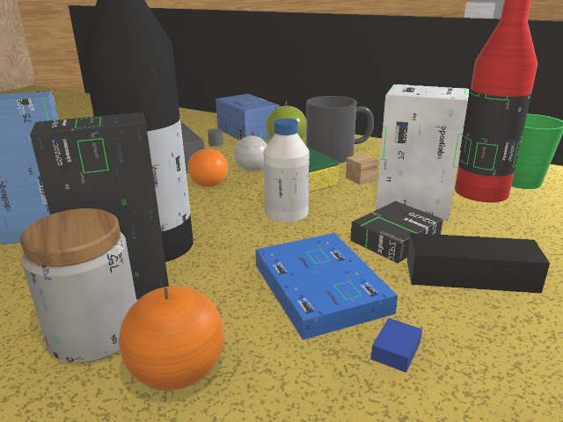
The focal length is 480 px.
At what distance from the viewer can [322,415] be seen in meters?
0.36

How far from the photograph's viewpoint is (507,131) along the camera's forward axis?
0.64m

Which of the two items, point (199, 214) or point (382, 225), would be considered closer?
point (382, 225)

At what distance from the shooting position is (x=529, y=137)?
2.242ft

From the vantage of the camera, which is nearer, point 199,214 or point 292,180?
point 292,180

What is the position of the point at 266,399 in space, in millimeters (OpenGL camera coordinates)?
(-11, -146, -375)

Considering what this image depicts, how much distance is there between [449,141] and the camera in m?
0.59

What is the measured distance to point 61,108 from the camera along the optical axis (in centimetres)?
119.0

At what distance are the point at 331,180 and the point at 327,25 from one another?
0.54 m

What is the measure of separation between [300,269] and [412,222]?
164 mm

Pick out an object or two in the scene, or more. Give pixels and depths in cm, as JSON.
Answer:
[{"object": "block", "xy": [477, 263], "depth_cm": 48.7}, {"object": "bottle", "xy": [286, 173], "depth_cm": 60.8}, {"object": "box", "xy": [392, 229], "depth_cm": 56.0}]

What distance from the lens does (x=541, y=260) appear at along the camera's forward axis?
0.48 m

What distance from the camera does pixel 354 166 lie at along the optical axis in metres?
0.75

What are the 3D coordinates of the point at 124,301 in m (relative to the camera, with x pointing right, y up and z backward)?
(-0.133, -0.076, -0.410)

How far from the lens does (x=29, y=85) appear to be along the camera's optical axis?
1434 mm

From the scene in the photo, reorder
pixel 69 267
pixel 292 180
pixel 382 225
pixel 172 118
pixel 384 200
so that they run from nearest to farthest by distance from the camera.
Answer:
pixel 69 267
pixel 172 118
pixel 382 225
pixel 292 180
pixel 384 200

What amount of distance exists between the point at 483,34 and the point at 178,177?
0.74 metres

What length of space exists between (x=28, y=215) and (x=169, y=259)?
7.42 inches
